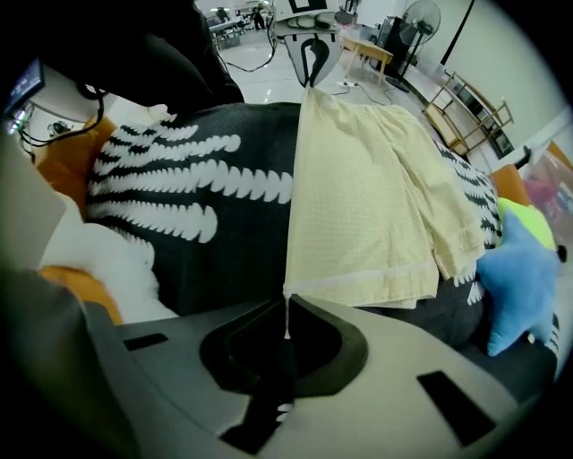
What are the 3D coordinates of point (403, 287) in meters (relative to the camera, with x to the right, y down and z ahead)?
(0.146, 0.073, 0.134)

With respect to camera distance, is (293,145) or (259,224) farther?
(293,145)

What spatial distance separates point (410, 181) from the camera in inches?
6.62

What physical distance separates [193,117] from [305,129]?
0.265 metres

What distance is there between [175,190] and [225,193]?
0.307ft

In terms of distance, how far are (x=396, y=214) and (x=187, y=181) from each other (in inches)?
11.94

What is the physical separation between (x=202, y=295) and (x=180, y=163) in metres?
0.209

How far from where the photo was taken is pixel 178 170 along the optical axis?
17.5cm

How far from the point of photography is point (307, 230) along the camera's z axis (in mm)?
148

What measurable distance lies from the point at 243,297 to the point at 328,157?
0.211 metres

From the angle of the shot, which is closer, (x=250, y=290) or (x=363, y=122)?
(x=250, y=290)

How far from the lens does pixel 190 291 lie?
13.3cm

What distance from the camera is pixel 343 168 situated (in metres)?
0.171

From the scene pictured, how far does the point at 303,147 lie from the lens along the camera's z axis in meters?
0.178

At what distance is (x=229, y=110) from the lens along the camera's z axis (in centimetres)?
22.2

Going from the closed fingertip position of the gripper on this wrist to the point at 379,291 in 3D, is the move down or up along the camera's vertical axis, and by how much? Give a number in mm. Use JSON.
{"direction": "down", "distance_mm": 22}

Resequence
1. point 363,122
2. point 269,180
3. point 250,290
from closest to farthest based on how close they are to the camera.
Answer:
point 250,290 → point 269,180 → point 363,122

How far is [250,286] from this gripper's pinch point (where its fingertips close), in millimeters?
50

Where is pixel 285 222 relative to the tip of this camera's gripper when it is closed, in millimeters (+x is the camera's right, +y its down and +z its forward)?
(3, -61, 51)

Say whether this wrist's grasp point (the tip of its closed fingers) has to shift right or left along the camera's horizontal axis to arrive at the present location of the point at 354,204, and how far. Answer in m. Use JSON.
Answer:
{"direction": "right", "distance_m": 0.090}

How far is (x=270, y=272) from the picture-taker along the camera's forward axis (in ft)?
0.472

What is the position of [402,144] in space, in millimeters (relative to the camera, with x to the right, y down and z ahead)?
(213, -159, 182)

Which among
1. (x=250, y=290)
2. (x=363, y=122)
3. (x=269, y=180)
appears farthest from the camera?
(x=363, y=122)

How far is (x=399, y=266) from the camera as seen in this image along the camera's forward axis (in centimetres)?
14.1

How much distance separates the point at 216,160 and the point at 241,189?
6.1 cm

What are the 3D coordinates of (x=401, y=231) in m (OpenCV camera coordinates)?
(0.154, 0.002, 0.152)
